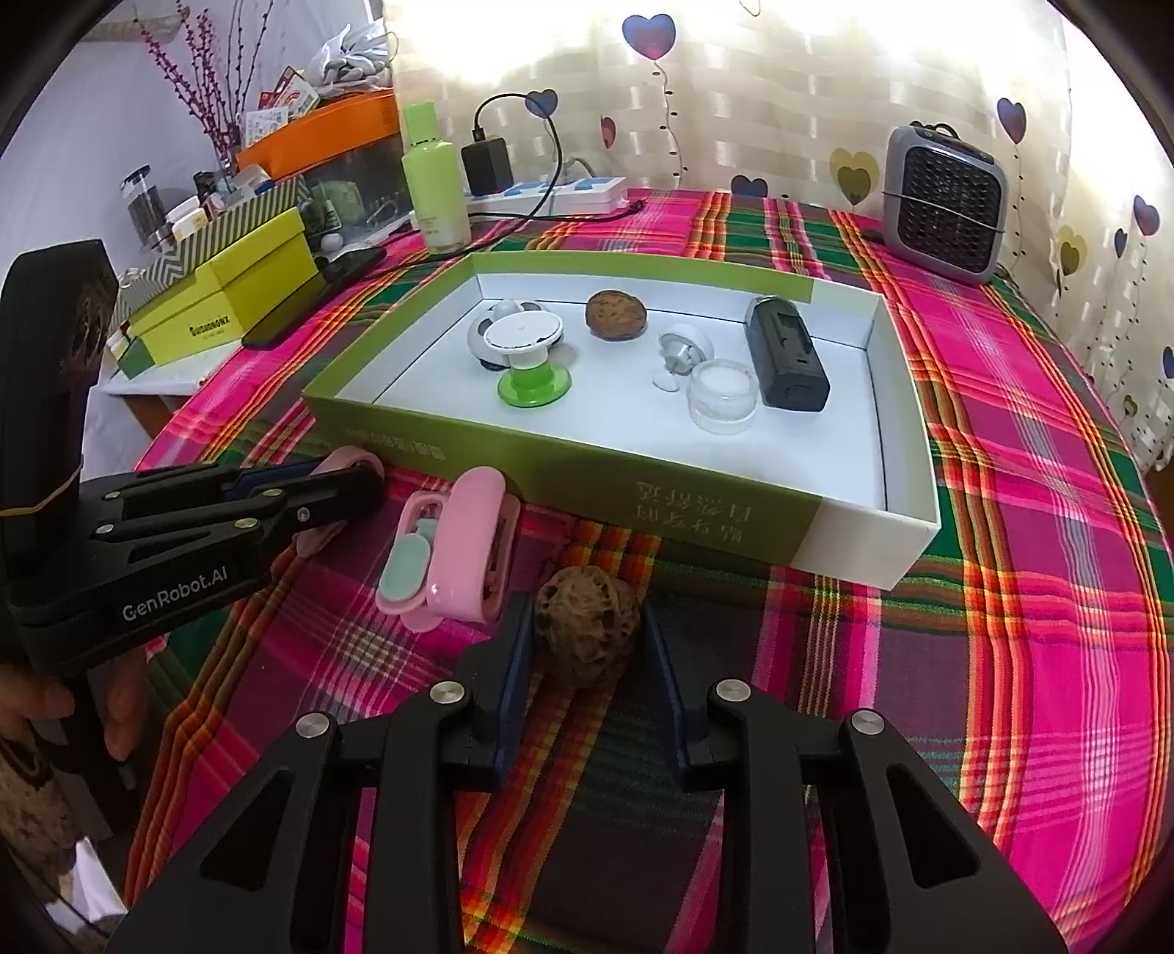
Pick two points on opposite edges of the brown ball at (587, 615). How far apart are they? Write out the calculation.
Actual span ≈ 3.1 cm
Edge pixels: (584, 565), (593, 685)
Span in the image = √((593 − 584)² + (685 − 565)²) = 120 px
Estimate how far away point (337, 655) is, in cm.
12.8
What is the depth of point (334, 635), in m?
0.134
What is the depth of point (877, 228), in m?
0.341
